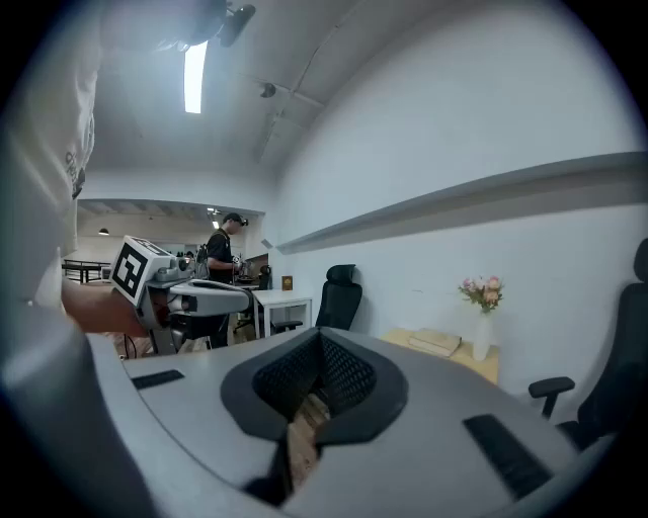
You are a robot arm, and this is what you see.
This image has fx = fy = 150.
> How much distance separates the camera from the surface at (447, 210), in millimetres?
Around 688mm
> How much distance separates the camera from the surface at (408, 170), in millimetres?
Around 718mm
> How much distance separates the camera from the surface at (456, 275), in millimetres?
Around 648mm
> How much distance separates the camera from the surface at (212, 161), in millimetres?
Around 2200mm
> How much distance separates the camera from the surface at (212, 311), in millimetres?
Around 164mm
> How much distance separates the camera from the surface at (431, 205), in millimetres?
Around 761mm
